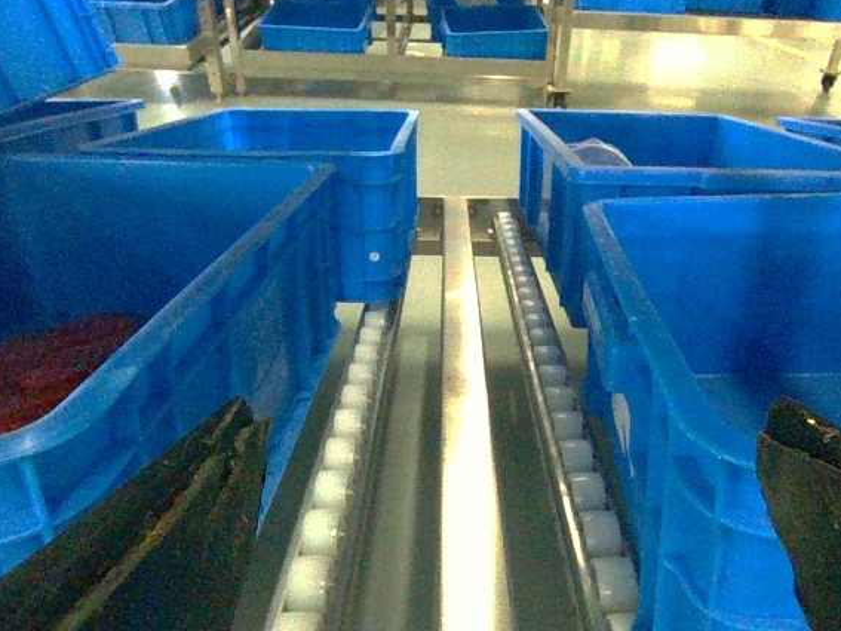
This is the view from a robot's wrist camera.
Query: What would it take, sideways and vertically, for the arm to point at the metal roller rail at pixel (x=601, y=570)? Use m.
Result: 0.072 m to the right, then 0.238 m down
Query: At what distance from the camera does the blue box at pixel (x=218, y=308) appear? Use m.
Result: around 0.286 m
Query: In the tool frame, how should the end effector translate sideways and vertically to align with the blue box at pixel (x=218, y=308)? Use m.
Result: 0.123 m to the left, then 0.084 m down
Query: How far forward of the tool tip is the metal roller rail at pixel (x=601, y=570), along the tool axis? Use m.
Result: around 0.131 m
